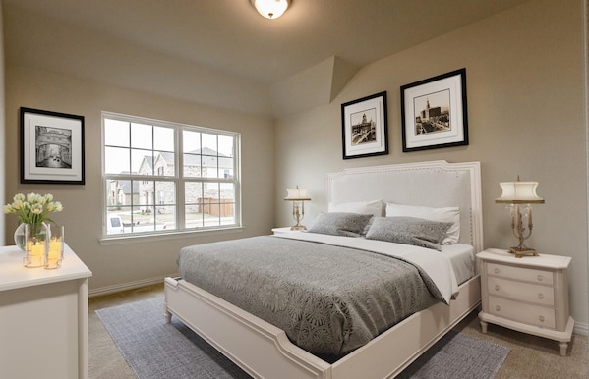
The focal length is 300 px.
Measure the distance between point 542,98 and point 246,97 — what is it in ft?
11.6

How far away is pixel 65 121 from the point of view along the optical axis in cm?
328

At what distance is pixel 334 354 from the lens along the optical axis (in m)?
1.44

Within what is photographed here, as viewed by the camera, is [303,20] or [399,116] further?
[399,116]

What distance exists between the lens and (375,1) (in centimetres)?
265

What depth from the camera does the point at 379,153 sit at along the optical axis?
3722 mm

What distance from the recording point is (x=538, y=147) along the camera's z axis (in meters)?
2.59

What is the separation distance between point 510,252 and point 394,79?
7.26 ft

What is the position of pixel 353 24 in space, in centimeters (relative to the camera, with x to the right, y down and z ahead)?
(59, -164, 299)

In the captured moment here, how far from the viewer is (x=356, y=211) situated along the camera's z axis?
3.44 m

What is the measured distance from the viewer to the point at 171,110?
4109 mm

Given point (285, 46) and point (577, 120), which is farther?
point (285, 46)

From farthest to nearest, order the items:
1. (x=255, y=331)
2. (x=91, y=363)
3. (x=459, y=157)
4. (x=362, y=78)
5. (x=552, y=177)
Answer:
(x=362, y=78) → (x=459, y=157) → (x=552, y=177) → (x=91, y=363) → (x=255, y=331)

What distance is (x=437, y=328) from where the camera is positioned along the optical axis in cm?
207

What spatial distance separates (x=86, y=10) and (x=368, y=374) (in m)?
3.56

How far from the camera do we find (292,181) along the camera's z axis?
4.95 m

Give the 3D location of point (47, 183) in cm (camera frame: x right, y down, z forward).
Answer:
(-257, -7, 318)

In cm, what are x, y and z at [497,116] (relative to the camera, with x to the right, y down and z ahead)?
(190, -69, 282)

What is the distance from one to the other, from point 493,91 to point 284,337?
2865 mm

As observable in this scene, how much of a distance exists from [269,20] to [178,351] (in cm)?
298

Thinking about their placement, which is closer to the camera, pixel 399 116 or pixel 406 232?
pixel 406 232

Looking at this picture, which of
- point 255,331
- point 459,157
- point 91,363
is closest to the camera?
point 255,331

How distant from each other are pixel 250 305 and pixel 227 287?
0.88 ft
